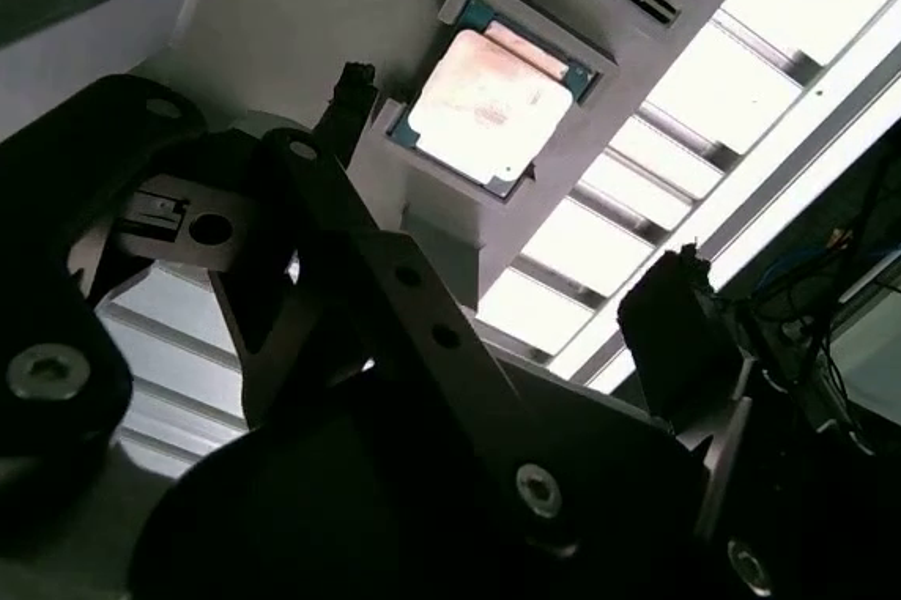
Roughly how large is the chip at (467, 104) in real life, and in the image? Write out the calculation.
Physical size ≈ 4.3 cm
Opposite edges: (427, 79), (539, 149)
Size in the image = √((539 − 427)² + (149 − 79)²) = 132 px
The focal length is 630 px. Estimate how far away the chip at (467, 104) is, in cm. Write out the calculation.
Depth = focal length × physical size / size in the image = 630 × 4.3 / 132 = 20.5 cm
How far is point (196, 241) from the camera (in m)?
0.096
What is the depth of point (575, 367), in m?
0.289
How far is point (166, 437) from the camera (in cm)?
32.3
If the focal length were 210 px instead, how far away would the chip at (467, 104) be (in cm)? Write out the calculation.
Depth = focal length × physical size / size in the image = 210 × 4.3 / 132 = 6.8 cm
